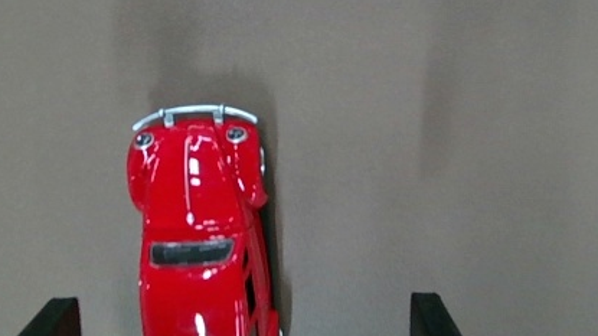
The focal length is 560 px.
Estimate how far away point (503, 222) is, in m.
0.199
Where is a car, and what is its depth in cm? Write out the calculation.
Position in the image: (195, 160)
Endpoints: (138, 271), (267, 258)
Size in the image = sqrt((267 - 138)^2 + (271 - 258)^2) = 130 px
Physical size: about 4.3 cm
Depth = focal length * physical size / size in the image = 560 * 4.3 / 130 = 18.5 cm
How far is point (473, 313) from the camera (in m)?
0.204
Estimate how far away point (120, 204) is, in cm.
20.5
